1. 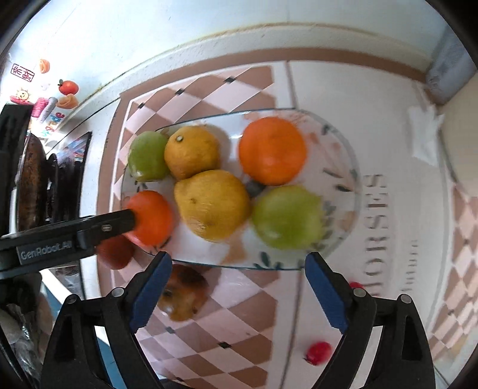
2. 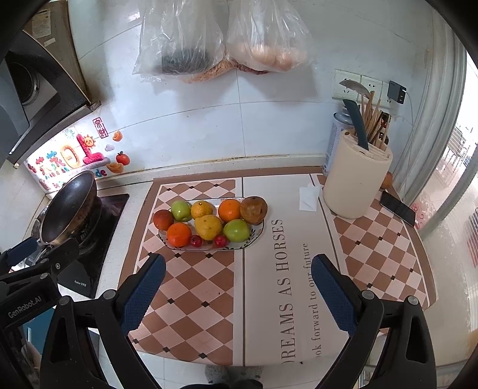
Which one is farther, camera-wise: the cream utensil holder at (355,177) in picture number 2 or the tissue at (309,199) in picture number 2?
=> the tissue
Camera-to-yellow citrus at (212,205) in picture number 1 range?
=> 137 millimetres
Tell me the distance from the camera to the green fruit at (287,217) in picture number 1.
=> 134 millimetres
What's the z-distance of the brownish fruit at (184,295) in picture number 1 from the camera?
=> 150 millimetres
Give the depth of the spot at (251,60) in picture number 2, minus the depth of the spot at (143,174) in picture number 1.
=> 113 millimetres
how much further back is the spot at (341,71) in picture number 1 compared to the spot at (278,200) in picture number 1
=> 42 millimetres
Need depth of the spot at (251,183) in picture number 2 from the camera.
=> 579 millimetres
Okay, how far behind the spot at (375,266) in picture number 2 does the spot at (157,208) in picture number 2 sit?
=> 198 millimetres
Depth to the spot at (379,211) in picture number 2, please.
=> 452 millimetres
